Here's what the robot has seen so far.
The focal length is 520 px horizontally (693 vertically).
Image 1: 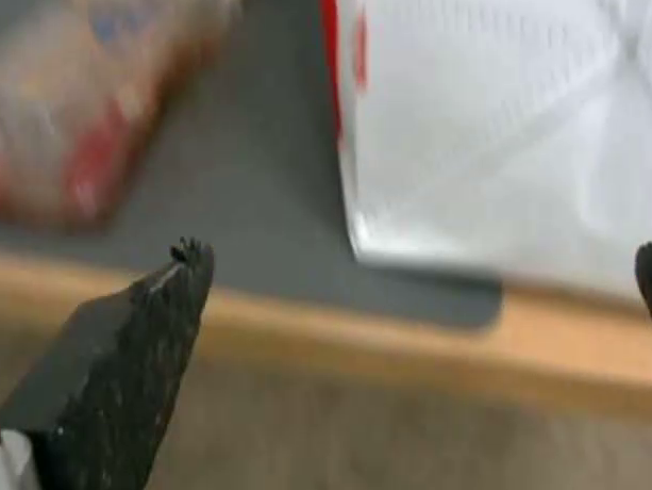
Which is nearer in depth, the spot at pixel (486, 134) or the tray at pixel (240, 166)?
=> the spot at pixel (486, 134)
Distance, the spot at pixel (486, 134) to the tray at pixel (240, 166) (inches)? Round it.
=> 6 inches
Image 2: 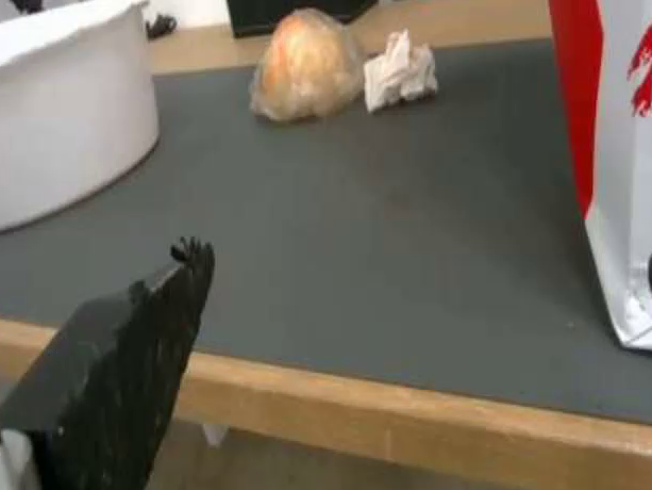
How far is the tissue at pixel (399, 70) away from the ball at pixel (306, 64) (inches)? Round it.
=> 3 inches
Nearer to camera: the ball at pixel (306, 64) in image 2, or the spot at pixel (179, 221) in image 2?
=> the spot at pixel (179, 221) in image 2
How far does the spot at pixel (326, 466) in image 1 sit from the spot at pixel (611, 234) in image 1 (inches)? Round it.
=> 38 inches
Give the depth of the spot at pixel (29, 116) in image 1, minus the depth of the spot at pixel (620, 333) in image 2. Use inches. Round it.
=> 4 inches
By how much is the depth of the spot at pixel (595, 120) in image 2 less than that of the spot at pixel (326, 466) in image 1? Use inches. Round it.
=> 35 inches
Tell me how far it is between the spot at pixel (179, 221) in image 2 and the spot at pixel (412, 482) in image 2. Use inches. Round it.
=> 35 inches
